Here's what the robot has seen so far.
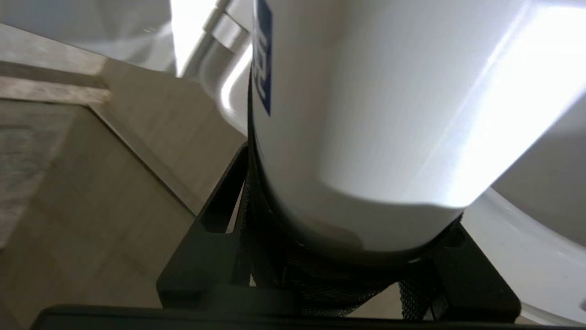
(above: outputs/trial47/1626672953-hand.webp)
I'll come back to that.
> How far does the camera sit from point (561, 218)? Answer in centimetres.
23.1cm
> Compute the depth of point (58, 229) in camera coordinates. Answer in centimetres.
76.0cm
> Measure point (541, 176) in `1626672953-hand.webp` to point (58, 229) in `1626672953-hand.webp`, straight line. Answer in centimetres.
98.4cm
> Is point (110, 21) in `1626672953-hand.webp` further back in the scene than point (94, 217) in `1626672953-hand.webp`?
no
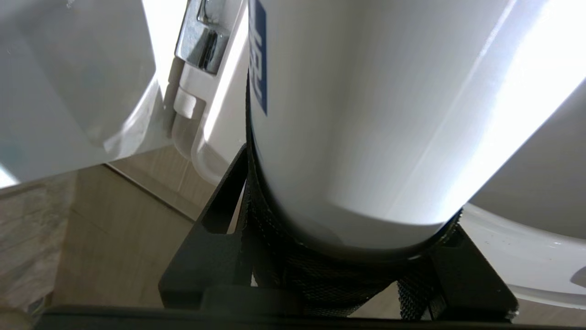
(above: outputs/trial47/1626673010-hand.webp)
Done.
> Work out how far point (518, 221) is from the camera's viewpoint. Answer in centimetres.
24.1cm
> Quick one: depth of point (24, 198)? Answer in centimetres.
60.3cm
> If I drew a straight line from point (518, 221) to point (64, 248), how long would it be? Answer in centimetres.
100.3cm
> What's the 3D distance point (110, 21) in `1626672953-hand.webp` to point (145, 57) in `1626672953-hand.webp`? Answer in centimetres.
3.7cm
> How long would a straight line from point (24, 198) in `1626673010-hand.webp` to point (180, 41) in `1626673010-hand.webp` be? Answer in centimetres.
64.1cm
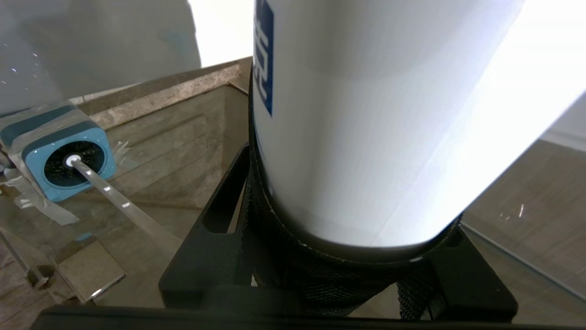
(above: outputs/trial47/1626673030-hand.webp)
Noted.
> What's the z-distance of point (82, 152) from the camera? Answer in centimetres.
43.0cm
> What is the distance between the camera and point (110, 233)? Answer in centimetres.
42.6cm
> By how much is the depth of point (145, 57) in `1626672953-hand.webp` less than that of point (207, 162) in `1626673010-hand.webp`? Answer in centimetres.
4.0cm
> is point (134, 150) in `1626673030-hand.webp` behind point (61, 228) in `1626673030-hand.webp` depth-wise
yes
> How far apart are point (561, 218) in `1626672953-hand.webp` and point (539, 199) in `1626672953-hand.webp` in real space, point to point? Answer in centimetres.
2.3cm
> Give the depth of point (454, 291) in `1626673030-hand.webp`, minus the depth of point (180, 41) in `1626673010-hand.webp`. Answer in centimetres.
-13.8cm
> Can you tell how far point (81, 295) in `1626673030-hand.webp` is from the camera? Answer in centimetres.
35.7cm
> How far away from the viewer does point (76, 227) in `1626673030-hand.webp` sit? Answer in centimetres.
41.8cm
